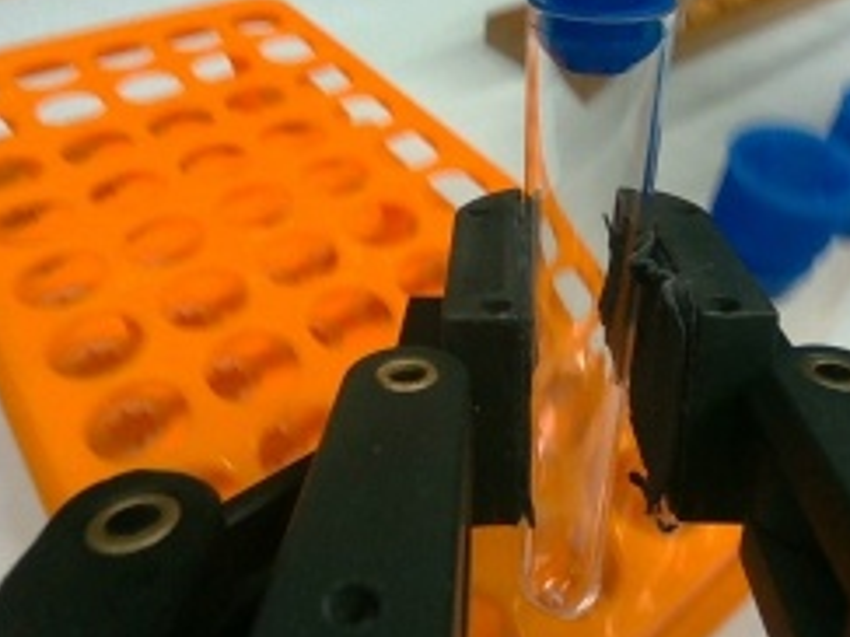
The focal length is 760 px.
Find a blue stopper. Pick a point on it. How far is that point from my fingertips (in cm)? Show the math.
Where the fingertips would meet: pixel (568, 282), depth ≈ 11.4 cm
Blue stopper: pixel (788, 194), depth ≈ 8.5 cm
Forward = object depth − fingertip depth = 8.5 − 11.4 = -2.9 cm
Right of the fingertips ≈ 2.2 cm
Down from the fingertips ≈ -1.2 cm
Total distance = √(forward² + right² + down²) = √((-2.9)² + 2.2² + (-1.2)²) = 3.8 cm
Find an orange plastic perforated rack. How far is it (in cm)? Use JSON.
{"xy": [190, 187], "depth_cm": 19.0}
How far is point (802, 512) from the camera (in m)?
0.068
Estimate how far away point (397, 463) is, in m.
0.061
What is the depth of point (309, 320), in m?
0.162
